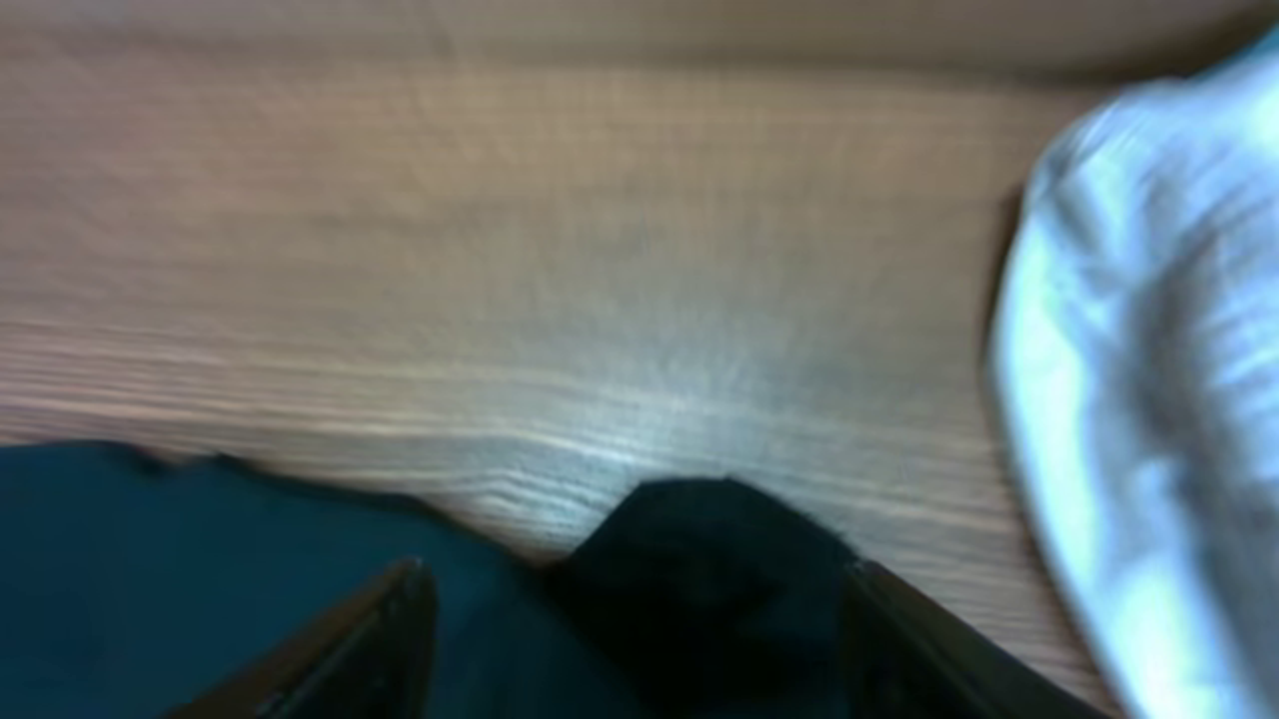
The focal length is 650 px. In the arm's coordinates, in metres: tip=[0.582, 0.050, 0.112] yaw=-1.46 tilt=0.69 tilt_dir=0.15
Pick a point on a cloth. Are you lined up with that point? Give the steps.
Cloth: at (1134, 338)
Where the gripper would land, going straight down: (646, 563)
Offset right in the picture ≈ 0.138 m
Offset up in the picture ≈ 0.061 m
Picture right, in the arm's axes = (cos(yaw), sin(yaw)) = (cos(-1.46), sin(-1.46)) = (0.111, -0.994)
Picture up, in the arm's axes = (-sin(yaw), cos(yaw)) = (0.994, 0.111)
Move = offset right * picture right + offset up * picture up = 0.138 * (0.111, -0.994) + 0.061 * (0.994, 0.111) = (0.076, -0.130) m
Target = tip + move = (0.582, 0.050) + (0.076, -0.130) = (0.658, -0.080) m
Length of the move = sqrt(0.076^2 + (-0.130)^2) = 0.151 m
Lined up (within 0.02 m)? 0.151 >= 0.02, so no
